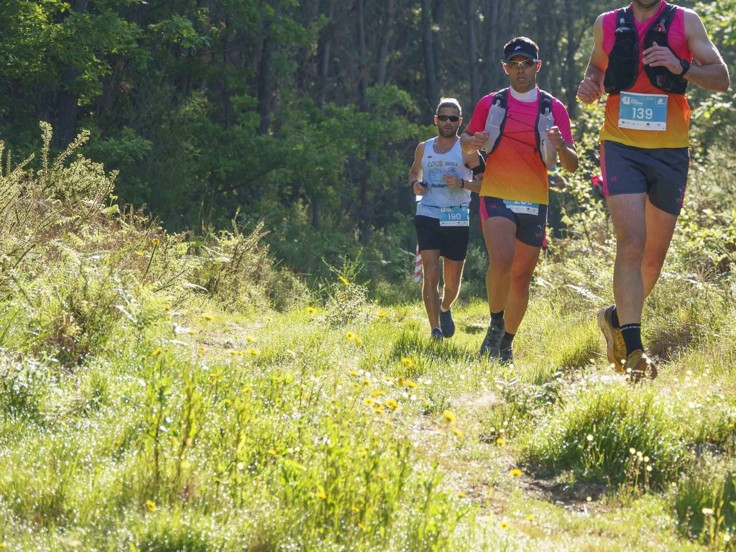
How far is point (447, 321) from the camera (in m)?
29.550
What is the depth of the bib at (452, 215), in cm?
2805.0
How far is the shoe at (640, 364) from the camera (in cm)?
1690.0
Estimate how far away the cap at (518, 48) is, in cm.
2210.0
